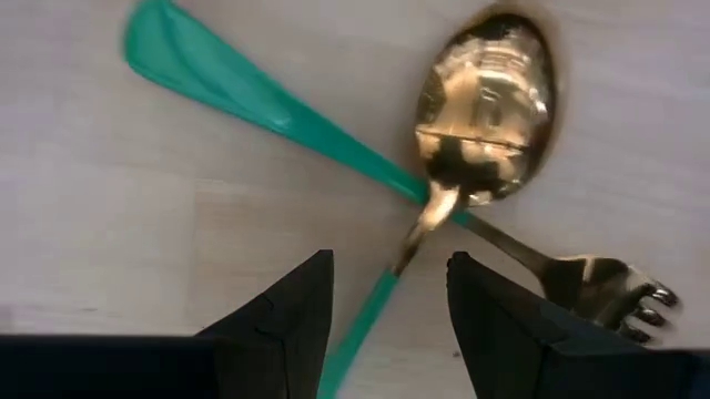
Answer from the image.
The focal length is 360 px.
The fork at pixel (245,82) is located 67 mm from the end effector's fingertips.
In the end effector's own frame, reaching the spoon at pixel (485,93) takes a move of 24 mm to the right, 49 mm up and 4 mm forward.
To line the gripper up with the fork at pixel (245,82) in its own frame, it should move 42 mm to the left and 52 mm up.
